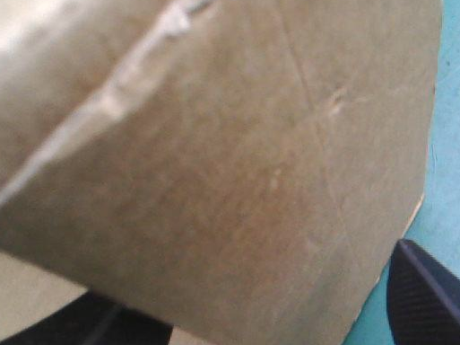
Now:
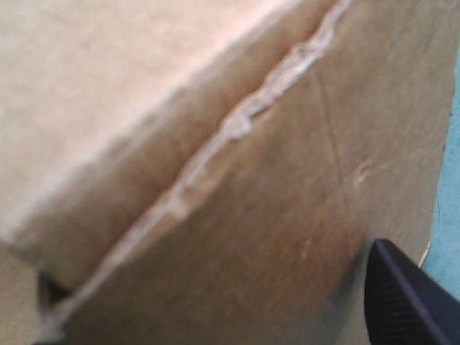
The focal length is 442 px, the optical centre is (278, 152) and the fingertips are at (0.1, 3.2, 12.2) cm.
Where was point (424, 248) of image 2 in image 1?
[417, 200]
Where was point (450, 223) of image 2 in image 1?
[444, 174]
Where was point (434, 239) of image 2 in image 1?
[428, 191]
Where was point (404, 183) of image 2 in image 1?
[389, 123]
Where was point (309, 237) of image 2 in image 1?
[279, 166]
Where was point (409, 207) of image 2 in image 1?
[396, 151]
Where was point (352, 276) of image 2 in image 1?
[335, 217]
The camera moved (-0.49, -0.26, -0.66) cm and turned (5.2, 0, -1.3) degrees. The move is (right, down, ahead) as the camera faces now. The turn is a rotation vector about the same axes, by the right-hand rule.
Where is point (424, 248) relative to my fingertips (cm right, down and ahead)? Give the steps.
In image 1: (417, 200)
Lens distortion: small
With the camera's turn undone = (417, 200) rotated by (-5.2, 0, 1.3) degrees = (417, 244)
Parallax in x = 417 - 424 = -7 px, too small to triangulate
Depth: about 20.8 cm
Right of the camera = (x - centre x) * depth / focal length = (424 - 278) * 20.8 / 442 = 6.9 cm
Down from the camera = (y - centre y) * depth / focal length = (248 - 152) * 20.8 / 442 = 4.5 cm
From the fingertips = (right, down, depth) - fingertips = (6.9, 4.5, 20.8) - (0.1, 3.2, 12.2) = (6.8, 1.3, 8.6) cm
Between the fingers? no
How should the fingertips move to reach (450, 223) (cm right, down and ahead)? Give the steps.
In image 1: (444, 174)
Lens distortion: small
With the camera's turn undone = (444, 174) rotated by (-5.2, 0, 1.3) degrees = (445, 218)
Parallax in x = 445 - 450 = -5 px, too small to triangulate
Depth: about 22.8 cm
Right of the camera = (x - centre x) * depth / focal length = (450 - 278) * 22.8 / 442 = 8.9 cm
Down from the camera = (y - centre y) * depth / focal length = (223 - 152) * 22.8 / 442 = 3.7 cm
From the fingertips = (right, down, depth) - fingertips = (8.9, 3.7, 22.8) - (0.1, 3.2, 12.2) = (8.8, 0.5, 10.6) cm
Between the fingers? no
